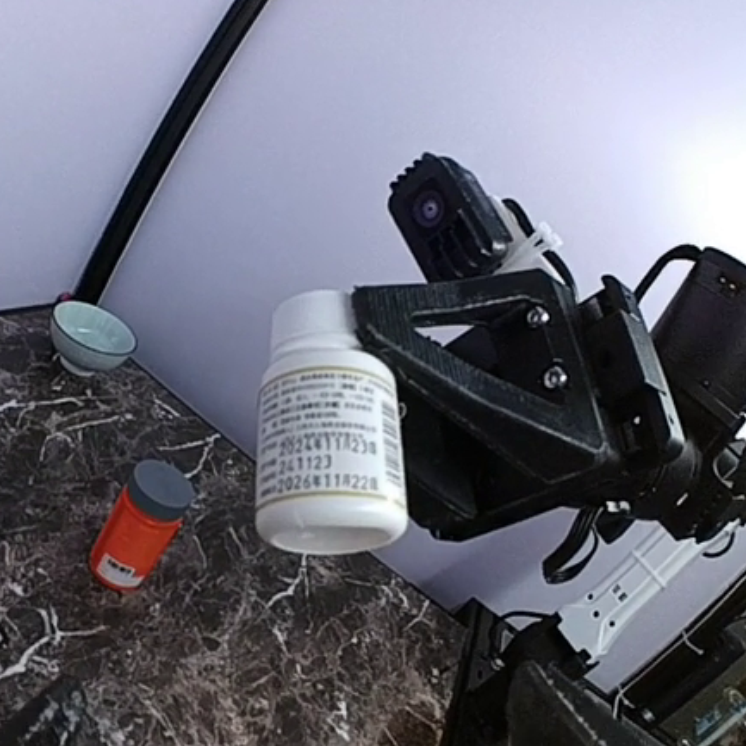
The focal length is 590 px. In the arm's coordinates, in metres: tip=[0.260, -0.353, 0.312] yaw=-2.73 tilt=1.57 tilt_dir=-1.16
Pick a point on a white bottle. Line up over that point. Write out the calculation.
White bottle: pixel (329, 476)
Where the gripper would land: below the image
Gap right in the image ~ -0.008 m
Gap up in the image ~ 0.039 m
Image right, in the arm's axes = (cos(yaw), sin(yaw)) = (cos(-2.73), sin(-2.73)) = (-0.916, -0.400)
Image up, in the arm's axes = (-sin(yaw), cos(yaw)) = (0.400, -0.916)
Move = gap right * image right + gap up * image up = -0.008 * (-0.916, -0.400) + 0.039 * (0.400, -0.916) = (0.023, -0.033) m
Goal = tip + move = (0.260, -0.353) + (0.023, -0.033) = (0.283, -0.386) m
Distance to move = sqrt(0.023**2 + (-0.033)**2) = 0.040 m
Lined up to begin with (within 0.02 m)? 0.040 >= 0.02, so no
